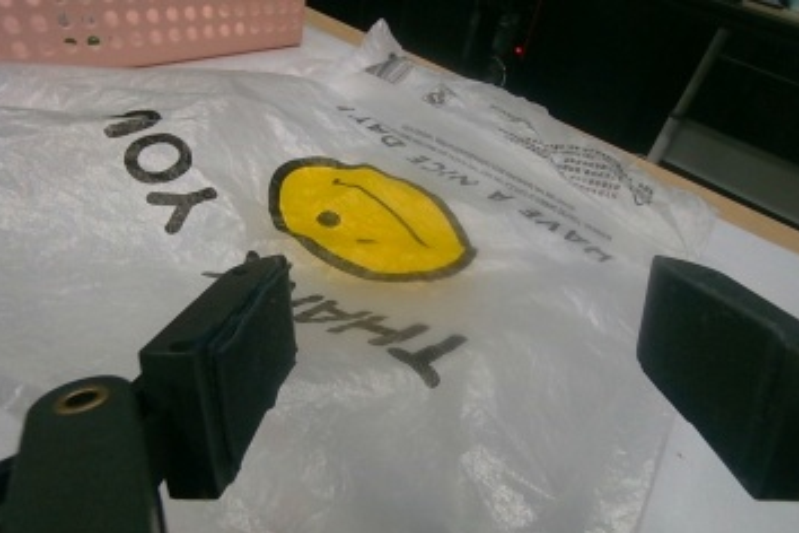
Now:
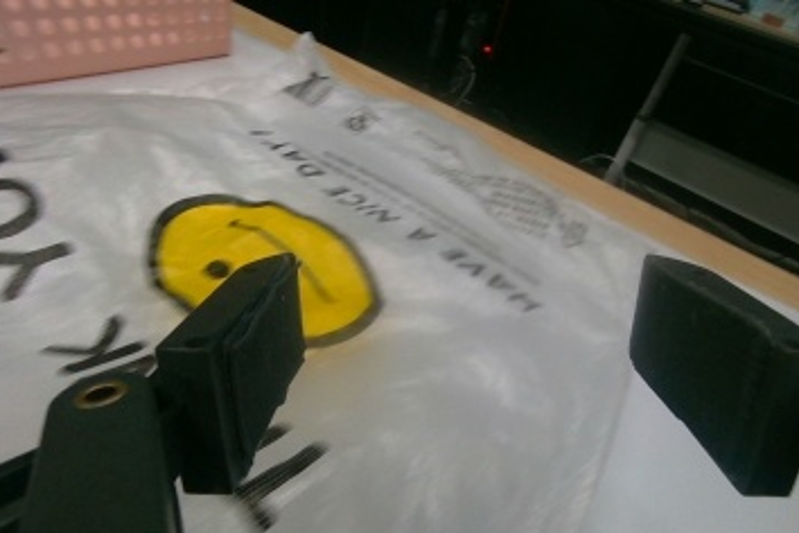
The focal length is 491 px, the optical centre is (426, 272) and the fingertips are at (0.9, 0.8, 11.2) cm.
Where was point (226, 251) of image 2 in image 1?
[334, 204]
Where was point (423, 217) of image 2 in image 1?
[500, 182]
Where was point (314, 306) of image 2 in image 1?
[417, 249]
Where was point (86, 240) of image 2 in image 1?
[225, 188]
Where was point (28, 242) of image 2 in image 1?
[183, 186]
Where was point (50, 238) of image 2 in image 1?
[198, 184]
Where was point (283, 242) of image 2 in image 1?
[380, 198]
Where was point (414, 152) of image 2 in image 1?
[490, 123]
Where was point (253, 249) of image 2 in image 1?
[355, 204]
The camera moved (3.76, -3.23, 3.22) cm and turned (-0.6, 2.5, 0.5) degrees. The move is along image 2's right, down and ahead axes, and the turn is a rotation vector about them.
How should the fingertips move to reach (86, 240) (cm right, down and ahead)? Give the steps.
In image 1: (225, 188)
Lens distortion: small
Without the rotation = (225, 188) rotated by (0.6, -2.5, -0.5) degrees = (198, 183)
Disparity in x = 198 - 86 = 112 px
Pixels from centre = 198 - 426 = -228 px
Depth = (focal length × move right - pixels from centre × move ahead) / disparity = (491 × 3.76 - (-228) × 3.22) / 112 = (1846.16 - (-734.16)) / 112 = 2580.32 / 112 = 23.0 cm
Right of the camera ≈ -16.1 cm
Down from the camera ≈ -1.5 cm
From the fingertips = (right, down, depth) - fingertips = (-16.1, -1.5, 23.0) - (0.9, 0.8, 11.2) = (-17.0, -2.3, 11.8) cm
Would closing now pinch that exact spot? no
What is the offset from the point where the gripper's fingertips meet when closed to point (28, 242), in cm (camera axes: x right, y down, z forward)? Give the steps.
In image 1: (183, 186)
Lens distortion: small
Without the rotation = (183, 186) rotated by (0.6, -2.5, -0.5) degrees = (154, 181)
Disparity in x = 154 - 28 = 126 px
Pixels from centre = 154 - 426 = -272 px
Depth = (focal length × move right - pixels from centre × move ahead) / disparity = (491 × 3.76 - (-272) × 3.22) / 126 = (1846.16 - (-875.84)) / 126 = 2722 / 126 = 21.6 cm
Right of the camera ≈ -17.7 cm
Down from the camera ≈ -1.3 cm
From the fingertips = (right, down, depth) - fingertips = (-17.7, -1.3, 21.6) - (0.9, 0.8, 11.2) = (-18.6, -2.1, 10.4) cm
Would closing now pinch that exact spot? no
